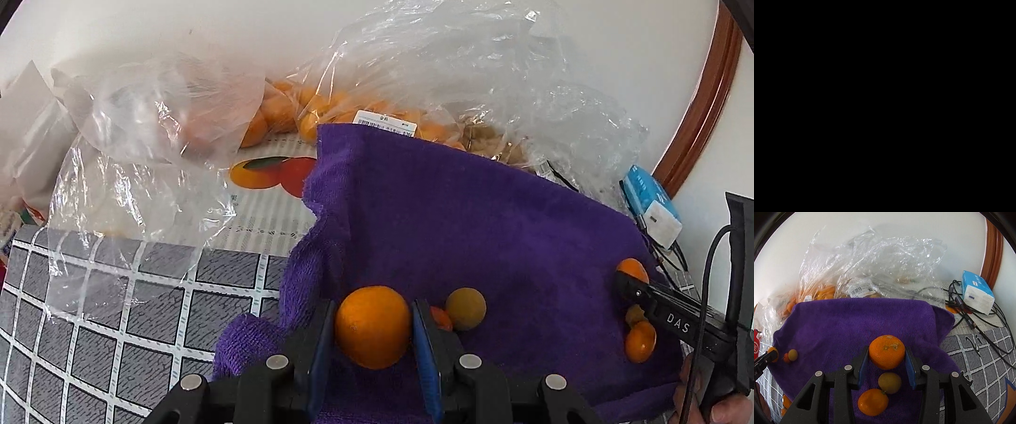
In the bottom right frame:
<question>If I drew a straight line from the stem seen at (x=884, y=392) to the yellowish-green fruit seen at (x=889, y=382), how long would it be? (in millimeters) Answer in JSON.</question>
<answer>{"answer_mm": 13}</answer>
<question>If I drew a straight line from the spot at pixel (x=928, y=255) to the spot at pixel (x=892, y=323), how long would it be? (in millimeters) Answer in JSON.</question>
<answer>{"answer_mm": 145}</answer>
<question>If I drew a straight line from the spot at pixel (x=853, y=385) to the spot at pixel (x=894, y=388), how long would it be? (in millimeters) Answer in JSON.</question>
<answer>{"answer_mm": 50}</answer>
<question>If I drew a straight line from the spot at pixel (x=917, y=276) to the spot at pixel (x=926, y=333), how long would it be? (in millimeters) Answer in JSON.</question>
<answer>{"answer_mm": 157}</answer>
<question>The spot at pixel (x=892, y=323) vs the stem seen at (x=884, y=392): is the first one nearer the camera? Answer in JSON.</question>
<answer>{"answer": false}</answer>
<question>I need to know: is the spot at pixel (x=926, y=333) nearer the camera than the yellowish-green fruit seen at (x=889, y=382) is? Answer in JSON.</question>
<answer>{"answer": false}</answer>
